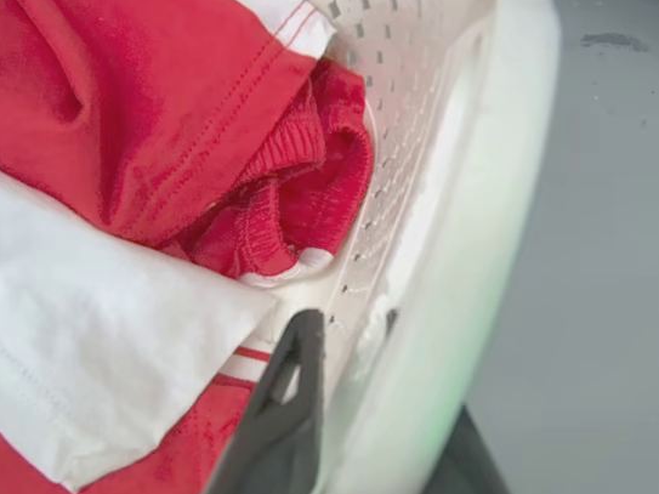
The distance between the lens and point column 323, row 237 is 220 mm.
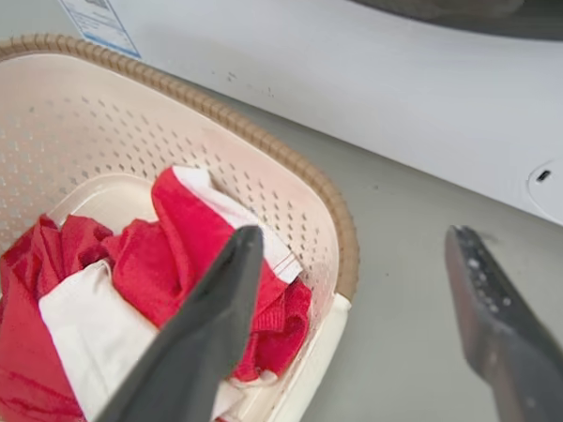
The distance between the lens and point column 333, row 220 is 285 mm.
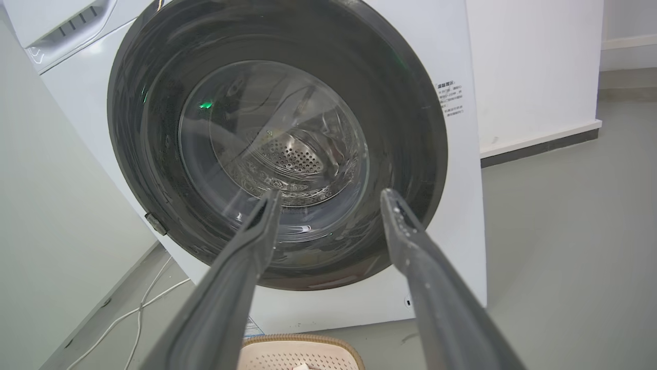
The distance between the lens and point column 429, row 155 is 310 mm.
